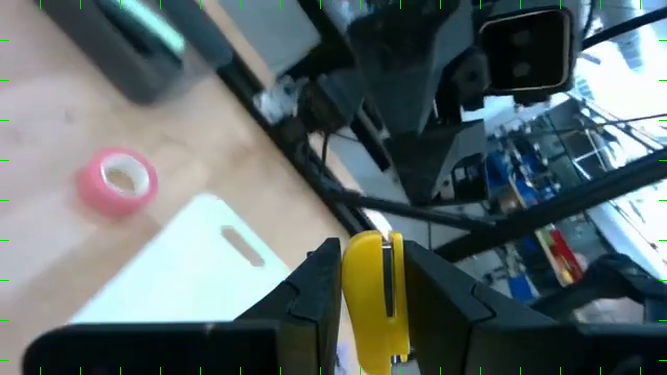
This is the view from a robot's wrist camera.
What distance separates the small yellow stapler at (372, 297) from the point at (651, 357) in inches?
2.4
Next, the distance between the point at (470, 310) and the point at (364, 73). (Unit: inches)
5.0
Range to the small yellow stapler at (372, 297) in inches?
3.6
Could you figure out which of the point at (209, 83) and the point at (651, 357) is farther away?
point at (209, 83)
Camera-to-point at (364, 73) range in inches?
6.3
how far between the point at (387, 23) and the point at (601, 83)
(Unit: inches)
204.7
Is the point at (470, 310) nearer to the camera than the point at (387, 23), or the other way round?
point at (470, 310)
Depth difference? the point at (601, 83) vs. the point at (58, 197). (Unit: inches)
148.9
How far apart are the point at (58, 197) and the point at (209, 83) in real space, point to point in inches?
11.8
